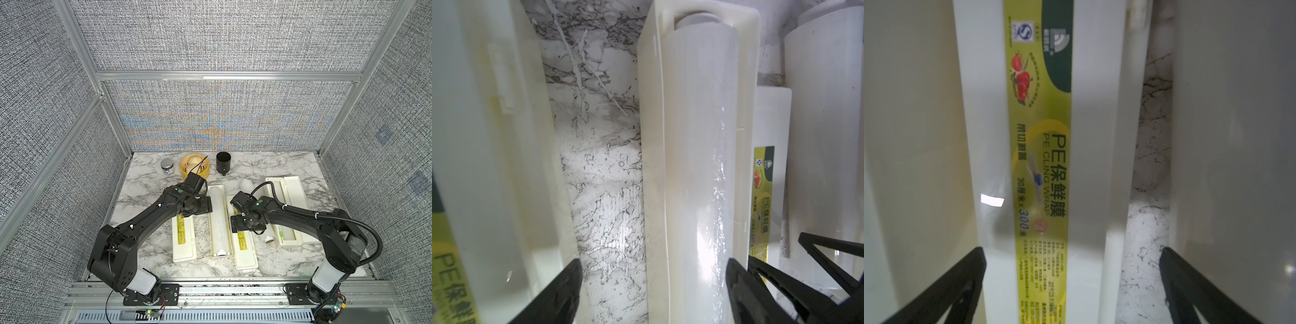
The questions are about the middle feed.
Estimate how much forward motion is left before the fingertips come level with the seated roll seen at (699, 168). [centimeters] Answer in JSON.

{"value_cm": 4.3}

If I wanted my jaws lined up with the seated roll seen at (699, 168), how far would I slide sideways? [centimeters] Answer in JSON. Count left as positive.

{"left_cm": -3.2}

